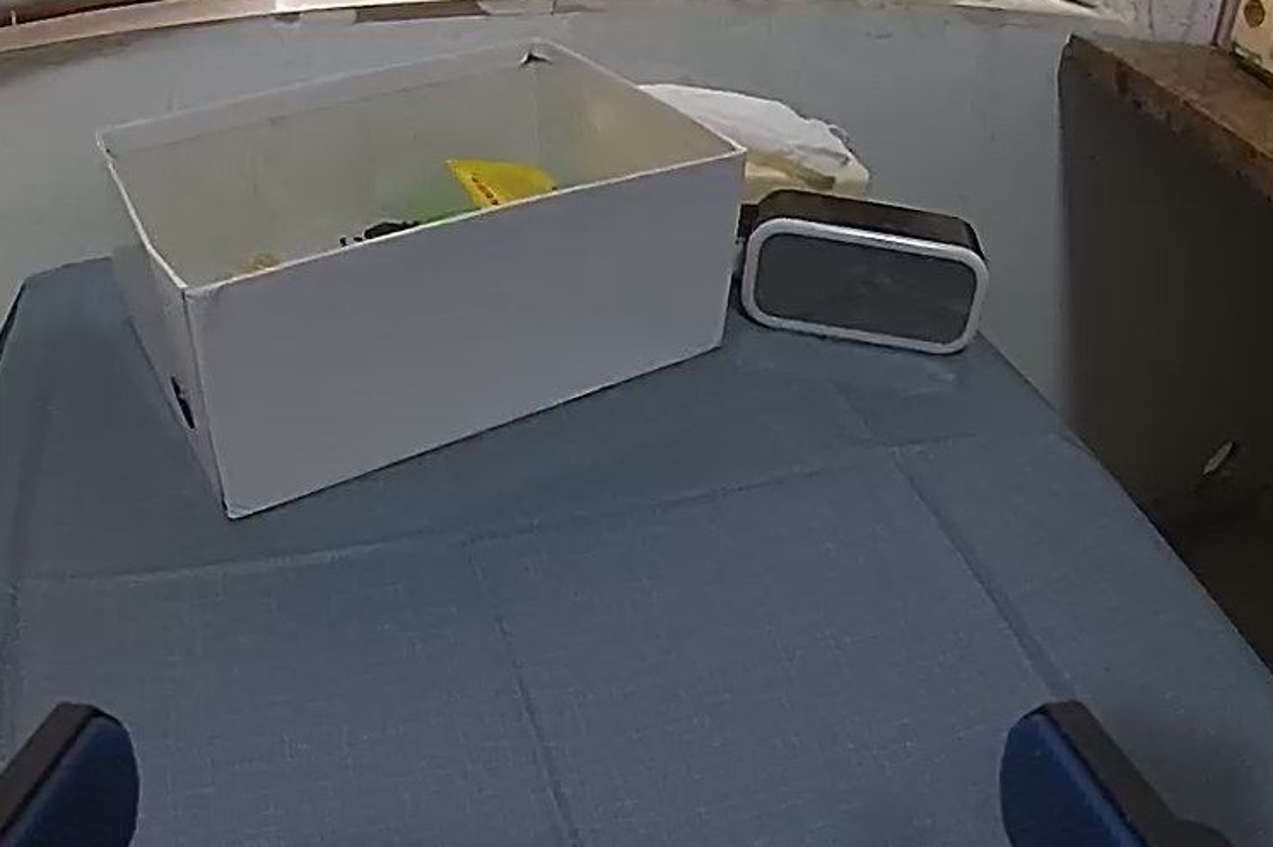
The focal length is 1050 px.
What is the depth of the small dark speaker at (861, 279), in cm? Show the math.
True size: about 7.9 cm
Edge pixels: (852, 338), (874, 202)
Apparent size = sqrt((874 - 852)^2 + (338 - 202)^2) = 138 px
Depth = focal length * true size / apparent size = 1050 * 7.9 / 138 = 60.1 cm
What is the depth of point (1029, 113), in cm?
86.1
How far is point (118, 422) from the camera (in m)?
0.508
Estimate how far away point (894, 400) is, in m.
0.552
